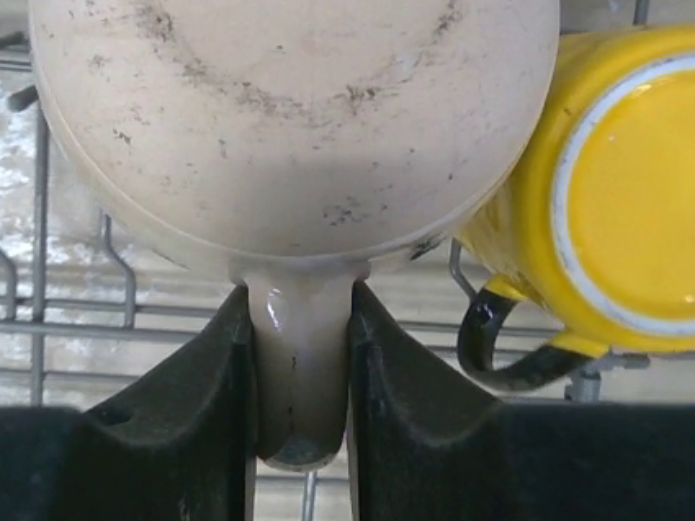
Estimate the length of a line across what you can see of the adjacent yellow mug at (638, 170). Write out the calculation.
Actual span: about 8.1 cm
Endpoints: (636, 29), (641, 352)
Span in the image = sqrt((641 - 636)^2 + (352 - 29)^2) = 323 px
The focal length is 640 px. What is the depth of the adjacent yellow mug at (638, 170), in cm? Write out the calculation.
Distance = focal length * actual span / span in the image = 640 * 8.1 / 323 = 16.0 cm
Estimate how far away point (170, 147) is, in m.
0.104
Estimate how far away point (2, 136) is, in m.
0.248
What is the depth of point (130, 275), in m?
0.256
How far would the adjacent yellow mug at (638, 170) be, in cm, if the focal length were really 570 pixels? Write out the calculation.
Distance = focal length * actual span / span in the image = 570 * 8.1 / 323 = 14.3 cm
